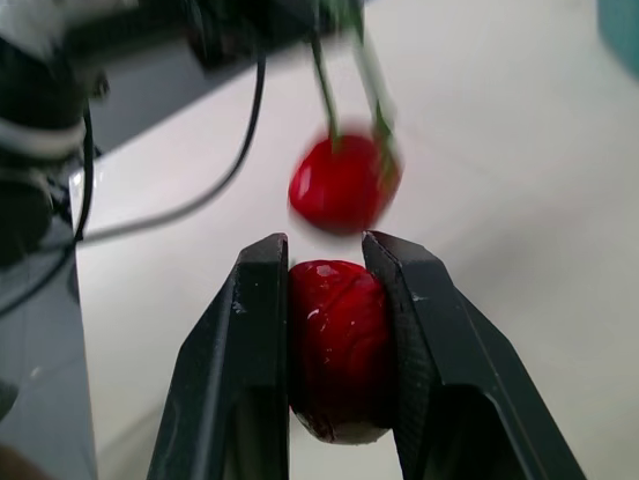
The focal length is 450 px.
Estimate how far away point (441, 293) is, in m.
0.07
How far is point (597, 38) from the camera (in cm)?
46.0
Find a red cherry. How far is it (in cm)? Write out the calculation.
Location: (341, 347)
Endpoints: (342, 261), (342, 443)
Size in pixels = 443 - 261 = 182 px
Actual size: about 3.0 cm
Depth = focal length * actual size / size in pixels = 450 * 3.0 / 182 = 7.4 cm
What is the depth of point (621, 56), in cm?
40.0
